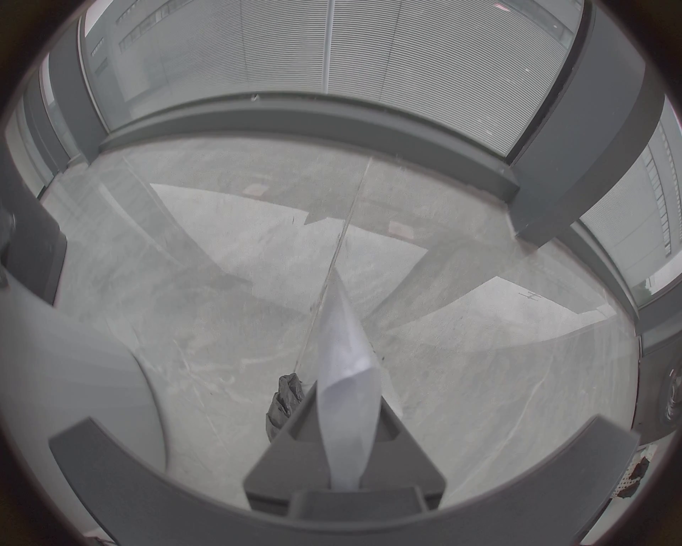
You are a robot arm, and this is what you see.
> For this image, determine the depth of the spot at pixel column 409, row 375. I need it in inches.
~5 in
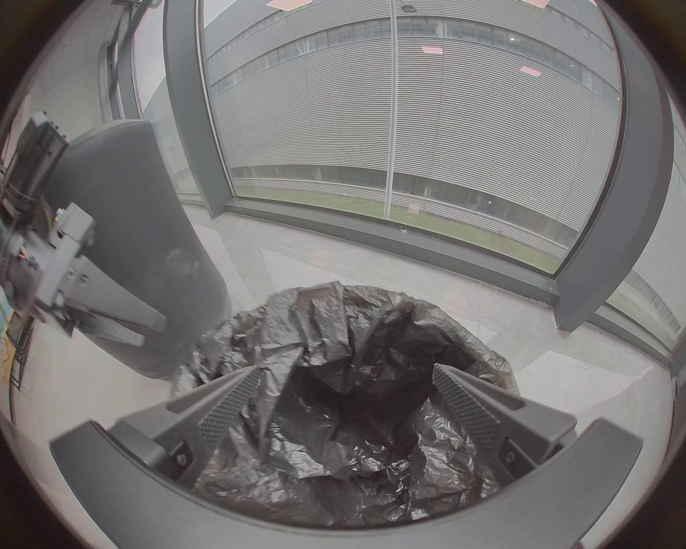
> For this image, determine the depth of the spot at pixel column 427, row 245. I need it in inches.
~20 in
